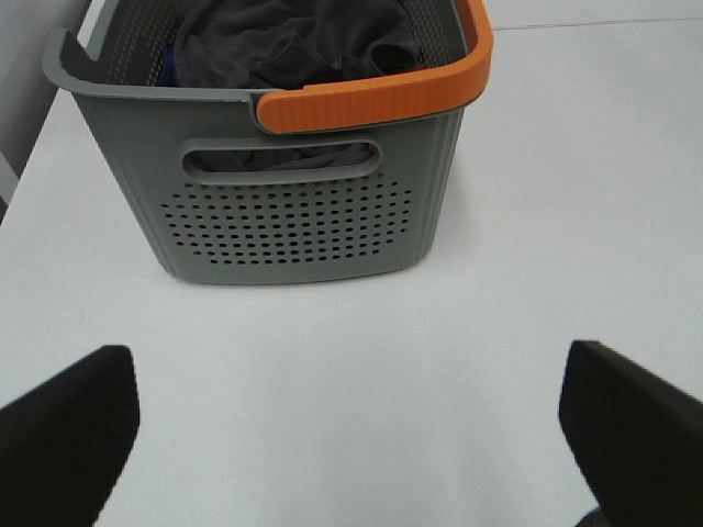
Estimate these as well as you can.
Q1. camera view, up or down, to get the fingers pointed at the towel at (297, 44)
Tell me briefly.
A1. Up, toward the towel at (297, 44).

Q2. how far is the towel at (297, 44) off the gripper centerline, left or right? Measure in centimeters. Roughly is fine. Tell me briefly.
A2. Around 4 cm left.

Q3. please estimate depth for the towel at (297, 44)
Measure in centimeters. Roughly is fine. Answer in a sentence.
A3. It's roughly 47 cm from the lens.

